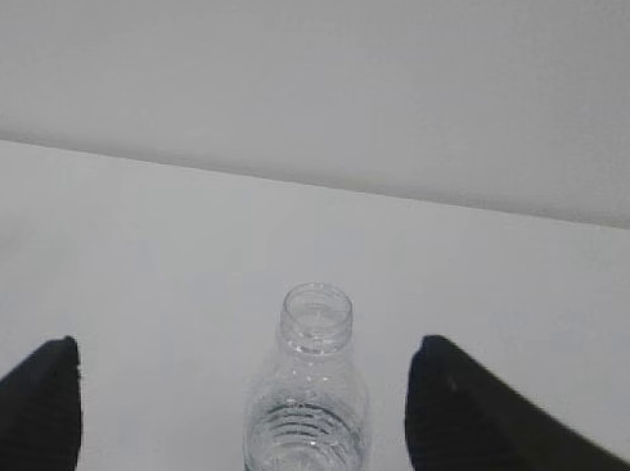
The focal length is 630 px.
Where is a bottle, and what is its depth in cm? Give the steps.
Position in the image: (306, 411)
Edges: (244, 420), (368, 420)
Span in pixels = 368 - 244 = 124 px
Physical span ~ 5.6 cm
Distance = focal length * physical span / span in pixels = 630 * 5.6 / 124 = 28.5 cm
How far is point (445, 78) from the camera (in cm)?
56.9
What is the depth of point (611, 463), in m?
0.076
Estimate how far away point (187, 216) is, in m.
0.597
